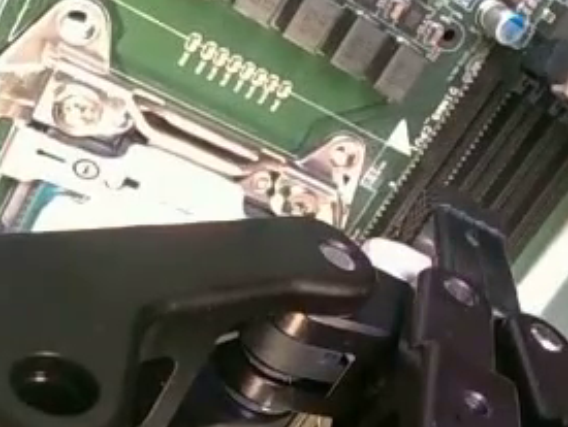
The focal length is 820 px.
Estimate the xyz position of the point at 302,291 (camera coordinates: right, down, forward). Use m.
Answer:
(0.002, 0.010, 0.100)

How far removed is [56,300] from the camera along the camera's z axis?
0.261 feet

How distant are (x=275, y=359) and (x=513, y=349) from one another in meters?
0.034

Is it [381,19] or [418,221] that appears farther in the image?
[418,221]

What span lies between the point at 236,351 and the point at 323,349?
0.43 inches

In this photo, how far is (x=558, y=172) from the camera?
0.183 meters

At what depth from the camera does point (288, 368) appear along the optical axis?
104 millimetres

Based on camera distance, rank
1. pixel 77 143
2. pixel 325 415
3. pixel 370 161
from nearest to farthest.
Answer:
1. pixel 325 415
2. pixel 77 143
3. pixel 370 161

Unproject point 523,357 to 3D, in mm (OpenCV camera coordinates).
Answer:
(33, 20, 109)

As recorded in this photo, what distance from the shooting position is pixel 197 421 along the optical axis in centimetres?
10.2

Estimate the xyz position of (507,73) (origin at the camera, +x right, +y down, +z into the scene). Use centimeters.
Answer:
(4.5, -2.8, 16.1)

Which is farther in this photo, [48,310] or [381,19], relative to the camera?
[381,19]

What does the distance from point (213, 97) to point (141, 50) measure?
0.016 meters

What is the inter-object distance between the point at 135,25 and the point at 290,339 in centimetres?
7.3

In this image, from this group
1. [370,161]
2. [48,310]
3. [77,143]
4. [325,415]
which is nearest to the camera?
[48,310]

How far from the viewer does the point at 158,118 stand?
156 millimetres

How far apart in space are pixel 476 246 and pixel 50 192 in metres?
0.077

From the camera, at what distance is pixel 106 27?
149 millimetres

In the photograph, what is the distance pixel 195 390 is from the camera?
0.103 m

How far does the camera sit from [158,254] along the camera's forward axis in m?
0.093

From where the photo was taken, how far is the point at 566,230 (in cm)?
19.8

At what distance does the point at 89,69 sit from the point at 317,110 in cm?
4.3

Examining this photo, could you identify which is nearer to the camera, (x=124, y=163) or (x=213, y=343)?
(x=213, y=343)
